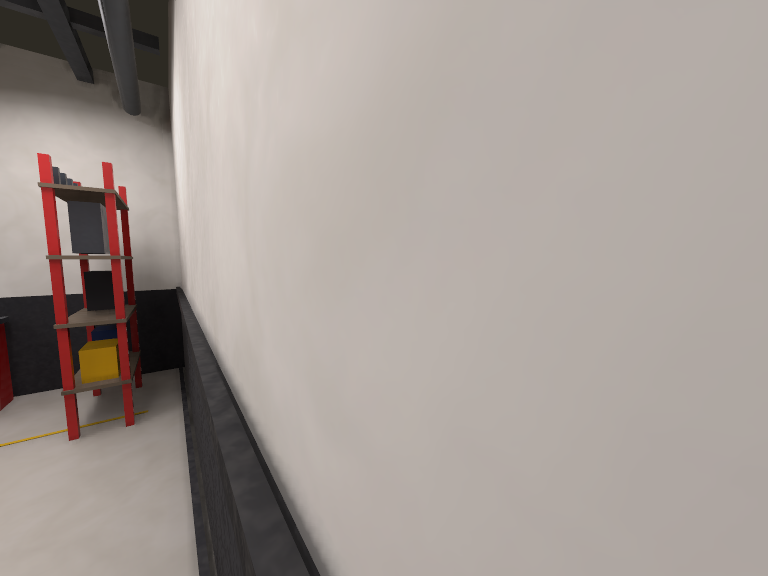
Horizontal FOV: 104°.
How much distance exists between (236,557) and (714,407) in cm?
109.5

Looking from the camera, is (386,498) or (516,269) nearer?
(516,269)

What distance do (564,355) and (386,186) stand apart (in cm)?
15.4

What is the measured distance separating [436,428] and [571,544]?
8.0 centimetres

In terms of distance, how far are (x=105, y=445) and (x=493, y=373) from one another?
3.47 m

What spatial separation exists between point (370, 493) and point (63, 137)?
509.9 cm

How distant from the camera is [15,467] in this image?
217.5 cm

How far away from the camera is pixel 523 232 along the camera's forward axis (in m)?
0.14

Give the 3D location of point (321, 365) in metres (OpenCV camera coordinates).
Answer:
(-0.069, 0.085, 0.331)

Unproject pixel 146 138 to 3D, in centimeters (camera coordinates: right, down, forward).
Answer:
(-299.2, -188.3, 378.5)

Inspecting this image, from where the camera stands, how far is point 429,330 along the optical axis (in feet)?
0.62

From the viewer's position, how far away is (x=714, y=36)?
0.281 ft

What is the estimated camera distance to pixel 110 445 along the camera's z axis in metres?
2.43

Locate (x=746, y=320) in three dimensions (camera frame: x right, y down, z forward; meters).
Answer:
(0.101, 0.009, 0.084)

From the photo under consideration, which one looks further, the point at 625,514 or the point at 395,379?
the point at 395,379

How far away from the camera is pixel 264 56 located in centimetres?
43.4

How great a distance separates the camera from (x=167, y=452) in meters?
2.34

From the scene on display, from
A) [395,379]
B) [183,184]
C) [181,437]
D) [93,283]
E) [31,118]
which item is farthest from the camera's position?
[31,118]

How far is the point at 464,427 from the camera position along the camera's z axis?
0.556ft

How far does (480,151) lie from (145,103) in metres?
5.21

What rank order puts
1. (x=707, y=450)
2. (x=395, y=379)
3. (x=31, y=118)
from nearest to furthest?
(x=707, y=450) < (x=395, y=379) < (x=31, y=118)

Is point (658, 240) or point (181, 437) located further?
point (181, 437)

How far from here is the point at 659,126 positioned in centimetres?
9.6
